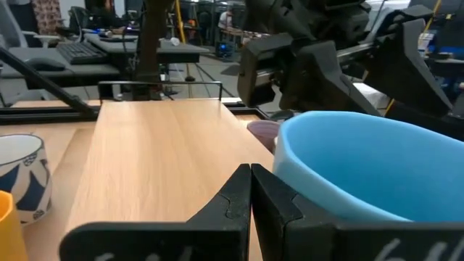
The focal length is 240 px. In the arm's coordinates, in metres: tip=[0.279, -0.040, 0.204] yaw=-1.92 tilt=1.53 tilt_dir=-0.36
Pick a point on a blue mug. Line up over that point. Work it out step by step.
Blue mug: at (373, 166)
Going straight down, the gripper lands: below the picture
Error right in the picture ≈ 0.073 m
Error up in the picture ≈ 0.022 m
Picture right, in the arm's axes = (cos(yaw), sin(yaw)) = (cos(-1.92), sin(-1.92)) = (-0.342, -0.940)
Picture up, in the arm's axes = (-sin(yaw), cos(yaw)) = (0.940, -0.342)
Move = error right × picture right + error up × picture up = 0.073 × (-0.342, -0.940) + 0.022 × (0.940, -0.342) = (-0.004, -0.076) m
Target = tip + move = (0.279, -0.040) + (-0.004, -0.076) = (0.275, -0.116) m
Length of the move = √((-0.004)² + (-0.076)²) = 0.076 m
Lined up already (within 0.02 m)? 0.076 ≥ 0.02, so no
